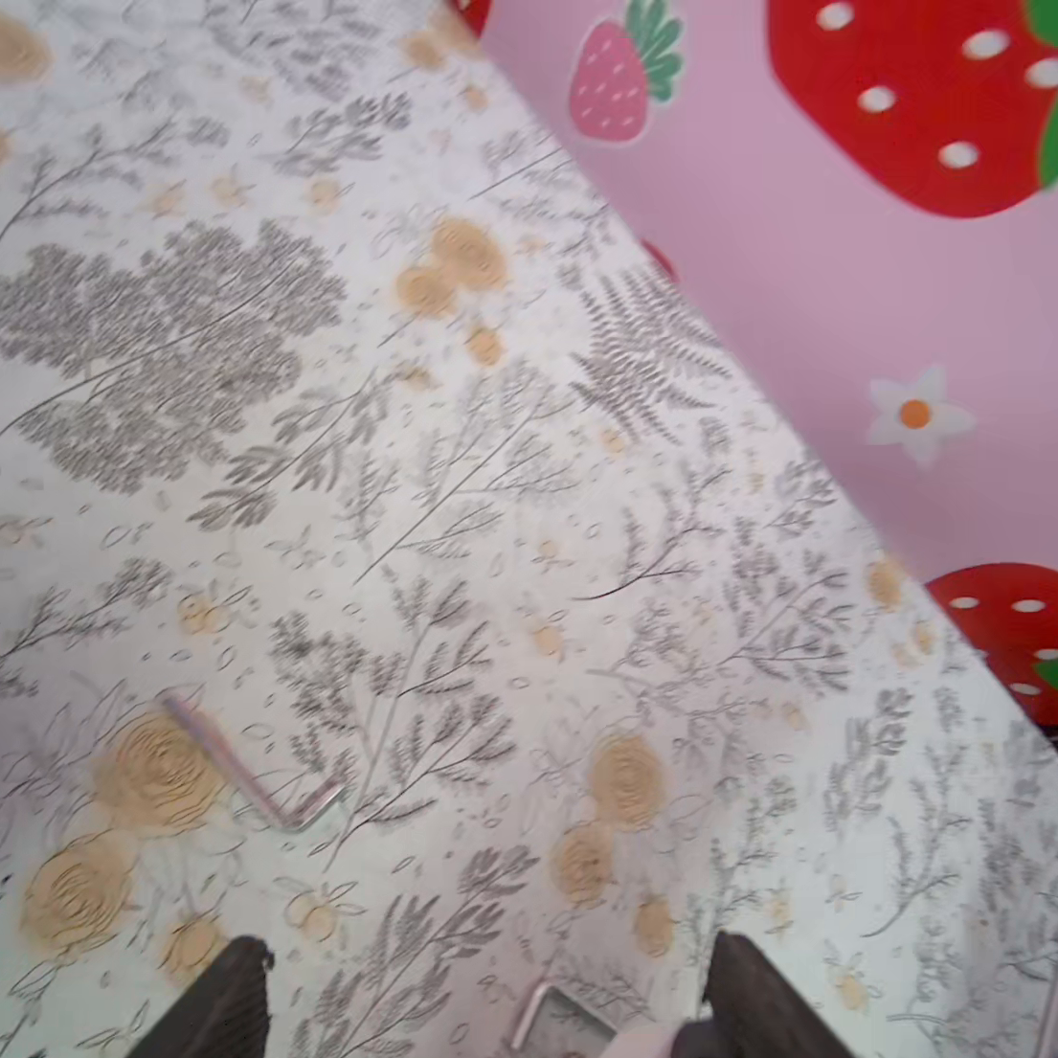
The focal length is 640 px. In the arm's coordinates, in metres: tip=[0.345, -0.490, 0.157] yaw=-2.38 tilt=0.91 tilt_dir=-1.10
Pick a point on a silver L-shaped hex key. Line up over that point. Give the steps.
Silver L-shaped hex key: at (232, 767)
Where the gripper would land: (334, 926)
Error right in the picture ~ -0.040 m
Error up in the picture ~ 0.048 m
Picture right, in the arm's axes = (cos(yaw), sin(yaw)) = (cos(-2.38), sin(-2.38)) = (-0.724, -0.690)
Picture up, in the arm's axes = (-sin(yaw), cos(yaw)) = (0.690, -0.724)
Move = error right * picture right + error up * picture up = -0.040 * (-0.724, -0.690) + 0.048 * (0.690, -0.724) = (0.062, -0.007) m
Target = tip + move = (0.345, -0.490) + (0.062, -0.007) = (0.407, -0.497) m
Distance to move = sqrt(0.062**2 + (-0.007)**2) = 0.062 m
Lined up before the move (within 0.02 m)? 0.062 >= 0.02, so no
